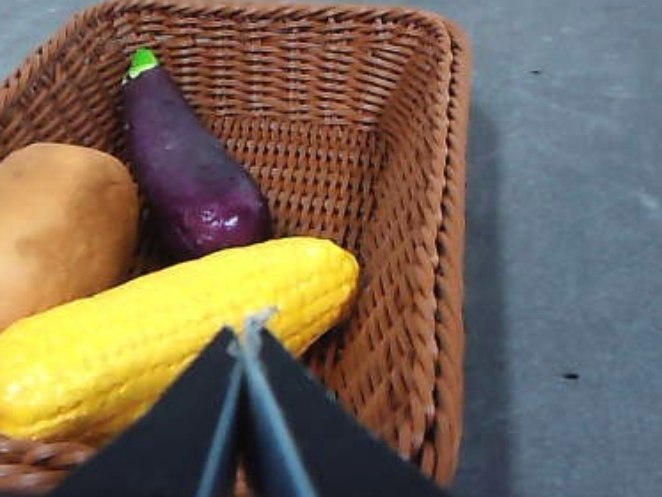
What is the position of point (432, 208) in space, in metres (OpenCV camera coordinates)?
(0.032, -0.013, 0.256)

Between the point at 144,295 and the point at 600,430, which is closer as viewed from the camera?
the point at 144,295

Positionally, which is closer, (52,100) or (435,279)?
(435,279)

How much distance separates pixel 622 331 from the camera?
31.3cm

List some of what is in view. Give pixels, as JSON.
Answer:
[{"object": "basket", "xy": [417, 121]}]

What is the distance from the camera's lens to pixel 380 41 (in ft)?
1.27

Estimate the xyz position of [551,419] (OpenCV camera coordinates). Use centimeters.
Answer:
(7.2, 5.6, 27.9)

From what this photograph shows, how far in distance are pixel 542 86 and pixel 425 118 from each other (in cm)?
16.6

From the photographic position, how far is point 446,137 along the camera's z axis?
0.29m

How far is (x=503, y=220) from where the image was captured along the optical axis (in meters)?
0.36

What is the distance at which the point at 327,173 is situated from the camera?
371 millimetres

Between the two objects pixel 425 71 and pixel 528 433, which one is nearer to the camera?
pixel 528 433

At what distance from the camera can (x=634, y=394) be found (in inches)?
11.40

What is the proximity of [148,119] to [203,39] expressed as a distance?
8.3 centimetres

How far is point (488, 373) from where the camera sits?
0.29 meters

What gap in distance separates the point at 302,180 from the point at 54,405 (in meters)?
0.18

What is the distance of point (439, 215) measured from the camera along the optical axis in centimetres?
25.5

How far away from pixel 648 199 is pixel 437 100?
0.12 meters
